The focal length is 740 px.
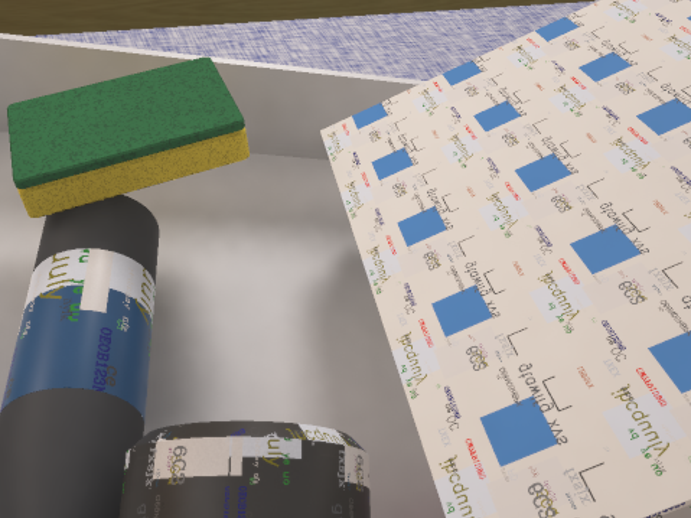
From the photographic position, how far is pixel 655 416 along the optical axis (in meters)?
0.228

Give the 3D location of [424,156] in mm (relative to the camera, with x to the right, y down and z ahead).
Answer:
(40, -52, 374)

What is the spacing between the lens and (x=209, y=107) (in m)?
0.375

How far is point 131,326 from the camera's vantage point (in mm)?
334

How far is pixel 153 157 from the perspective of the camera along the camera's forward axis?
359mm

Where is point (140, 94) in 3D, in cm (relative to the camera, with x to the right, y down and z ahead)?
(-11.1, -8.9, 38.7)

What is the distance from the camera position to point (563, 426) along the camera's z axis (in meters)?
0.237

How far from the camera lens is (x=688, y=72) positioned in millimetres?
339

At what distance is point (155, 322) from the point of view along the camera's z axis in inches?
15.74

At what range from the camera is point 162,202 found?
0.459m

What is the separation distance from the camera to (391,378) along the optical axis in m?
0.411

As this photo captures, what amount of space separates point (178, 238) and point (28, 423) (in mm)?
173

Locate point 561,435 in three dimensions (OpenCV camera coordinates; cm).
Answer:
(6.6, 5.4, 23.5)
